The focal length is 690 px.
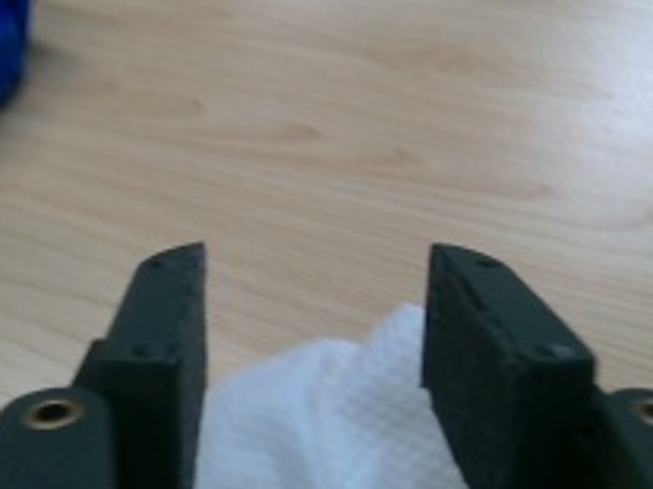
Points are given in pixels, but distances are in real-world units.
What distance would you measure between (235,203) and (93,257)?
0.170 feet

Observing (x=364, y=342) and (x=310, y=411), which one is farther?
(x=364, y=342)

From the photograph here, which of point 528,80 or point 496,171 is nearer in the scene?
point 496,171

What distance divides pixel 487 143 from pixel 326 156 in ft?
0.192

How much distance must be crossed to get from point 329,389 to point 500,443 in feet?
0.348

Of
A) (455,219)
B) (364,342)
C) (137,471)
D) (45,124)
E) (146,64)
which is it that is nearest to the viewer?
(137,471)

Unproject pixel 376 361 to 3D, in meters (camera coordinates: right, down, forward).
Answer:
(0.013, 0.031, 0.183)

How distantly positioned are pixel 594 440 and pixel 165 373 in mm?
45

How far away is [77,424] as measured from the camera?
6.4 cm

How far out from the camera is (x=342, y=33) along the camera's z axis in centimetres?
30.3

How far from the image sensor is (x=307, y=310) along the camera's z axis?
21.1 cm

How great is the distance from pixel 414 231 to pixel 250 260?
55 millimetres

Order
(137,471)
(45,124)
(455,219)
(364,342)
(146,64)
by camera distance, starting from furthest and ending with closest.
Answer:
(146,64)
(45,124)
(455,219)
(364,342)
(137,471)

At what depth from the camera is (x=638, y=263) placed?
221 millimetres

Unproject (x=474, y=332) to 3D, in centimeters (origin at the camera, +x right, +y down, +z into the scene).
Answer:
(1.8, 1.1, 8.6)

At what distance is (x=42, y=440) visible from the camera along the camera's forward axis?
6.2 centimetres

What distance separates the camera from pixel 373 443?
6.78 inches

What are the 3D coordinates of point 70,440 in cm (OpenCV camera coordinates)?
(-2.4, 1.8, 6.2)

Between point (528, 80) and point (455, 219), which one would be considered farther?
point (528, 80)

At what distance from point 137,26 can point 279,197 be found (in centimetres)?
13.0

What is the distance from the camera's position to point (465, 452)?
0.294ft

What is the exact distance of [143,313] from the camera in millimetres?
81

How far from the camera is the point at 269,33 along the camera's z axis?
304 mm
